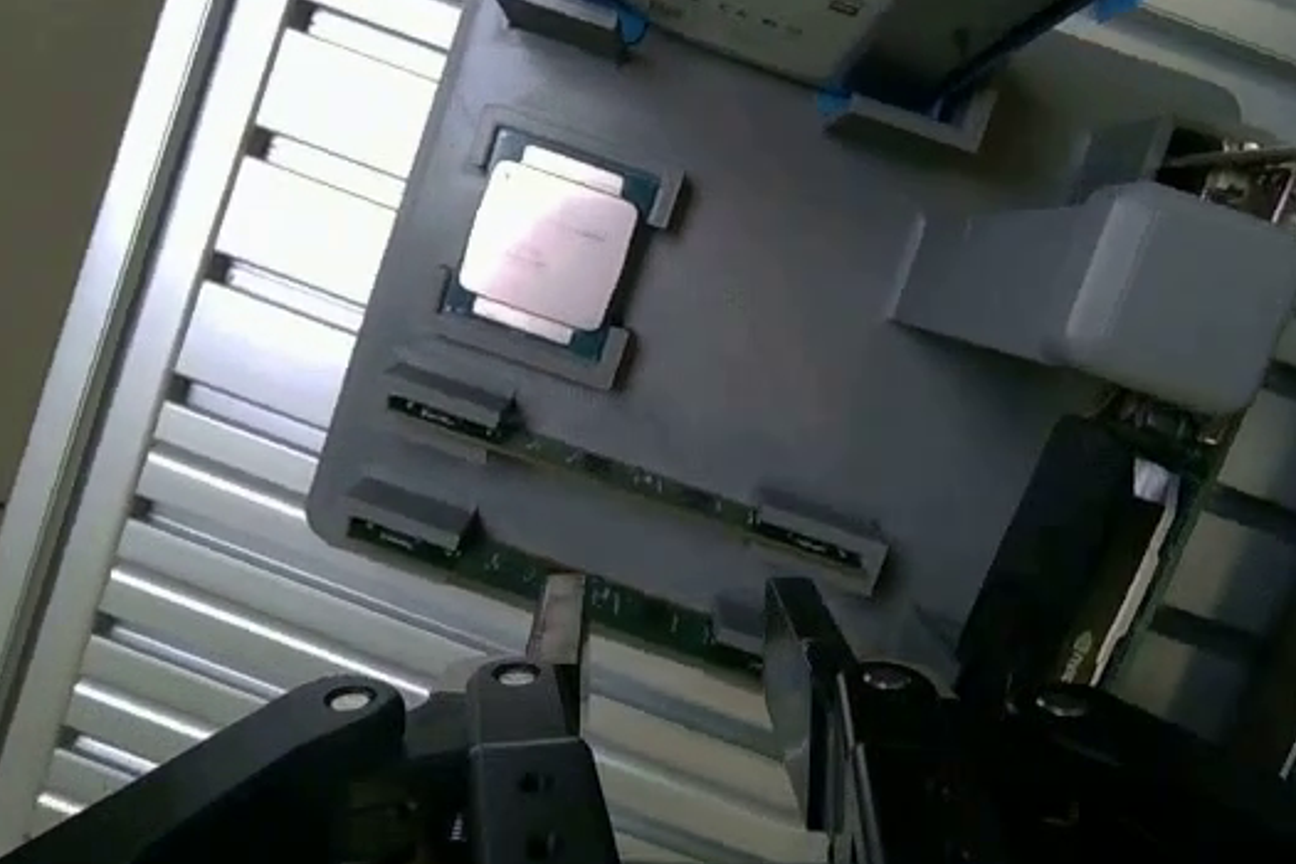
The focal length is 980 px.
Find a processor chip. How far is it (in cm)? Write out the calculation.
Pixel: (551, 235)
Edges: (522, 328), (570, 178)
Apparent size = √((570 − 522)² + (328 − 178)²) = 157 px
Actual size ≈ 4.3 cm
Distance from the camera = focal length × actual size ÷ apparent size = 980 × 4.3 ÷ 157 = 26.8 cm
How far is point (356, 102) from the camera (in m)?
0.29
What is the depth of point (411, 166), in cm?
28.6
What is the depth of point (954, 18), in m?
0.19
